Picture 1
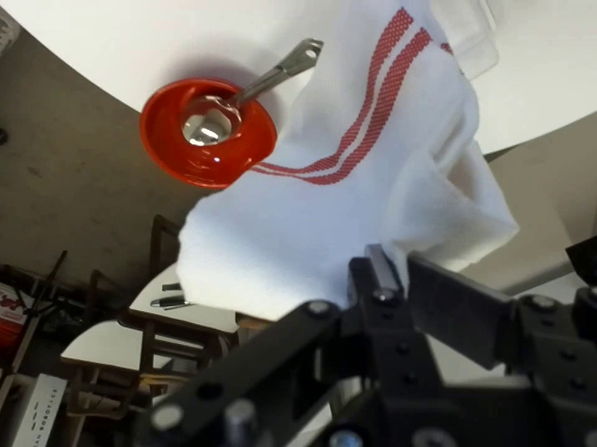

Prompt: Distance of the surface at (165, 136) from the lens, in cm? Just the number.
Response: 57

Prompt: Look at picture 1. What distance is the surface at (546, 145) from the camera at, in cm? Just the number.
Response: 119

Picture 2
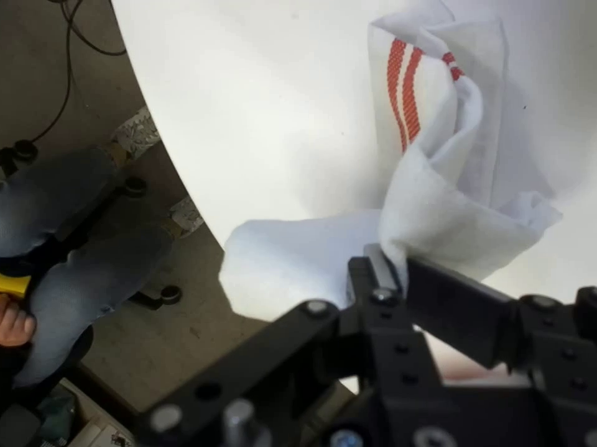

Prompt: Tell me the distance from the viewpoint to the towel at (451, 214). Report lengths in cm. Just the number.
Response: 15

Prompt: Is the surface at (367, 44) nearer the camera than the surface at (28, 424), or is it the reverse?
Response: surface at (367, 44)

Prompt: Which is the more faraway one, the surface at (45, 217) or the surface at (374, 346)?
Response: surface at (45, 217)

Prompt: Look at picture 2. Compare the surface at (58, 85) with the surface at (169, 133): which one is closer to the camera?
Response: surface at (169, 133)

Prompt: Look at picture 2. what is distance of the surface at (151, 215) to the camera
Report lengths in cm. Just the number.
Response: 146

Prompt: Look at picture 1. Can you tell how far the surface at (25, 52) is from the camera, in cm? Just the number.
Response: 138

